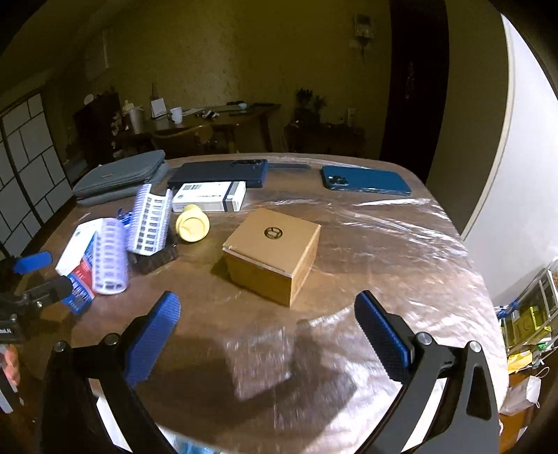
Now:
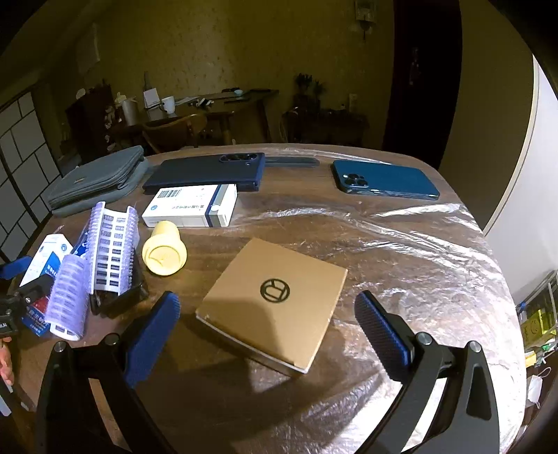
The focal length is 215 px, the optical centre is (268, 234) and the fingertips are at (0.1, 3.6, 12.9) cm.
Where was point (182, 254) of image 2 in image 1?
[206, 225]
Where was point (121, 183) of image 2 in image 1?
[147, 179]
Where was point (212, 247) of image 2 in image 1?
[227, 224]
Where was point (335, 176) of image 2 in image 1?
[322, 178]
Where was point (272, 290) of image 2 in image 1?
[271, 232]
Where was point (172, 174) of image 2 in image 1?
[191, 173]
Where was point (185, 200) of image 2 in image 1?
[206, 191]
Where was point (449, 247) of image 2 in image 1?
[414, 228]
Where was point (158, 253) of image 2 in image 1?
[188, 223]
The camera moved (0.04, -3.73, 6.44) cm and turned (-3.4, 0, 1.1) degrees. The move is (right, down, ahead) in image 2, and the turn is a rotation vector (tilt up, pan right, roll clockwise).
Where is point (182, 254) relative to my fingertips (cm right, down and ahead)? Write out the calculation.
Same point in image 1: (206, 225)
Lens distortion: small
With the camera's turn undone = (206, 225) rotated by (3.4, 0, -1.1) degrees = (205, 213)
Disparity in y = 213 - 254 = -41 px
Pixels from centre = 213 - 234 = -21 px
Depth = (focal length × move down - pixels from centre × move ahead) / disparity = (215 × (-3.73) - (-21) × 6.44) / (-41) = (-801.95 - (-135.24)) / (-41) = -666.71 / (-41) = 16.3 cm
Right of the camera ≈ -7.0 cm
Down from the camera ≈ 1.6 cm
From the fingertips = (right, down, depth) - fingertips = (-7.0, 1.6, 16.3) - (0.1, 3.6, 12.9) = (-7.1, -2.0, 3.4) cm
Would the fingertips close on that exact spot? no
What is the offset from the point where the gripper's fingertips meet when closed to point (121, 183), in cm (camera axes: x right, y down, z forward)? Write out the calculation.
Same point in image 1: (147, 179)
Lens distortion: too large to triangulate
Estimated depth ≈ 24.8 cm
Right of the camera ≈ -21.0 cm
Down from the camera ≈ -7.3 cm
From the fingertips = (right, down, depth) - fingertips = (-21.0, -7.3, 24.8) - (0.1, 3.6, 12.9) = (-21.1, -10.9, 11.9) cm
Would the fingertips close on that exact spot? no
